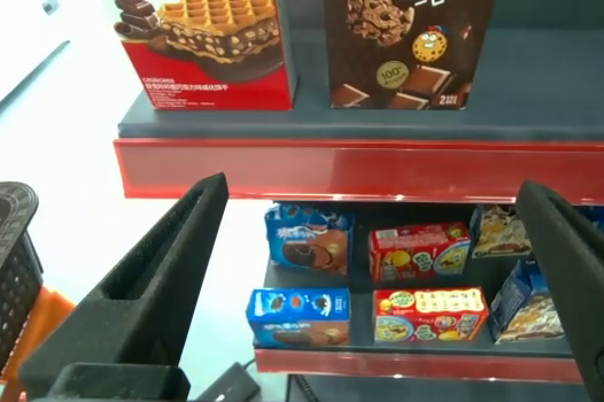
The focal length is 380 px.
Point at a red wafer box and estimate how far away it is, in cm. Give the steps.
Location: (206, 46)
Endpoints: (129, 55), (289, 55)
Size in the image = 289 - 129 = 160 px
Physical size: about 8.9 cm
Depth = focal length * physical size / size in the image = 380 * 8.9 / 160 = 21.1 cm
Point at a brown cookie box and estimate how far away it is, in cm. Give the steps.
Location: (394, 72)
Endpoints: (328, 55), (479, 55)
Size in the image = 479 - 328 = 151 px
Physical size: about 8.1 cm
Depth = focal length * physical size / size in the image = 380 * 8.1 / 151 = 20.4 cm
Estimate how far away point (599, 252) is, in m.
0.094
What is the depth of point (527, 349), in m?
0.524
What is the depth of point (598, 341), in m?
0.086
